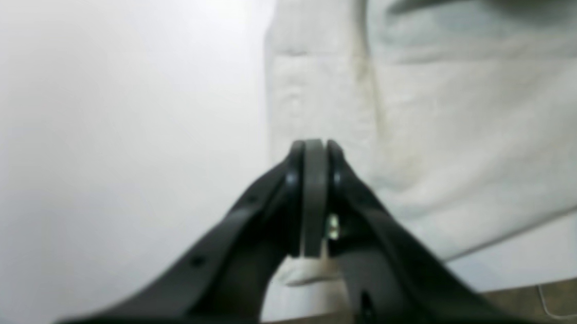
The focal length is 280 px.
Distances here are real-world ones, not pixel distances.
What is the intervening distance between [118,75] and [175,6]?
4.6 cm

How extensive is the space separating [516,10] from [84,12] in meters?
0.217

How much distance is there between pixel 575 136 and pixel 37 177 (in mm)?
295

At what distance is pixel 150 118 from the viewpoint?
155 millimetres

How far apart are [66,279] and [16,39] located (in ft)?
0.446

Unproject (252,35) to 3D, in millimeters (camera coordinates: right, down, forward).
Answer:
(-17, -62, 141)

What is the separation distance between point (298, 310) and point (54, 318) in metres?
0.151

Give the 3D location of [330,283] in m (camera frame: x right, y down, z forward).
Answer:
(0.024, 0.069, 0.154)

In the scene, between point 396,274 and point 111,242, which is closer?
point 396,274

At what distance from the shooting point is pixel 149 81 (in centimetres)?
15.2

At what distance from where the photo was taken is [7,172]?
0.168 metres

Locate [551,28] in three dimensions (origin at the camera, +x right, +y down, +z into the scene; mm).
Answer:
(133, -68, 132)

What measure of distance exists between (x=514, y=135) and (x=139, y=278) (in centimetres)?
22.1

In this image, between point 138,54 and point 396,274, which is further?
point 138,54

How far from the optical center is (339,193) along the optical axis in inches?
3.59

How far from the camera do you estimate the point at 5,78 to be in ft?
0.530

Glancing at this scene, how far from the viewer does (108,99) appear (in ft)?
0.512

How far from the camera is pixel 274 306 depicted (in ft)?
0.525

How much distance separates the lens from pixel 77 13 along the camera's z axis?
152mm

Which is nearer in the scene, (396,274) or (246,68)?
(396,274)

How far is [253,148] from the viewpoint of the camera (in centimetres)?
14.9
